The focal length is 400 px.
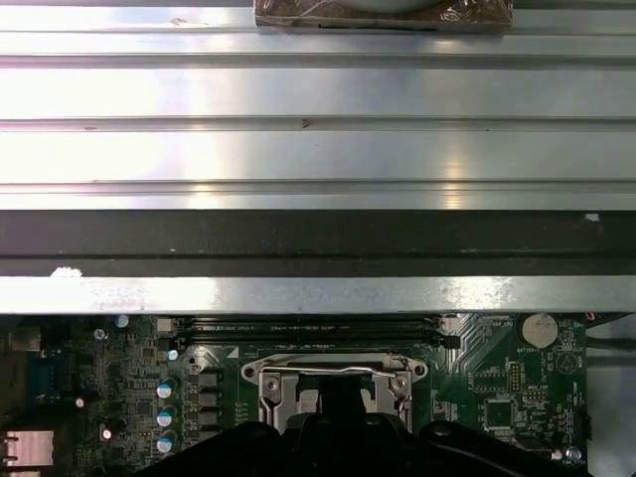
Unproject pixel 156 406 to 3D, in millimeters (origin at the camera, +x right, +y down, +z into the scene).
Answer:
(-87, 90, 215)

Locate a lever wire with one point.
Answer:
(318, 370)

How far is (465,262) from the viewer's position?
71mm

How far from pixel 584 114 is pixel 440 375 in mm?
192

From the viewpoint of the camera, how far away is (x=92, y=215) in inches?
2.69

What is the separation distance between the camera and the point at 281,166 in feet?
0.819

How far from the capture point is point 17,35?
0.796 ft

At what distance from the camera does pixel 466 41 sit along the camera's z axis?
0.820ft

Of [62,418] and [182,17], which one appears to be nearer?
[62,418]

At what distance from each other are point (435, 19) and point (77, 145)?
23.6 cm

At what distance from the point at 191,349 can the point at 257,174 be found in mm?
112

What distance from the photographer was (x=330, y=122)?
9.88 inches

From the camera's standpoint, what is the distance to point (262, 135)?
0.819 feet

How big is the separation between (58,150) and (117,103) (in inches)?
1.85

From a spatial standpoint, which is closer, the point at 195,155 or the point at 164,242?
the point at 164,242

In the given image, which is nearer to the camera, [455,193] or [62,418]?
[62,418]

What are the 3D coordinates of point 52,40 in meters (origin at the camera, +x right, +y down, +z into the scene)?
(-0.165, -0.127, 0.243)

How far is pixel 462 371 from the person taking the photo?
0.220 metres
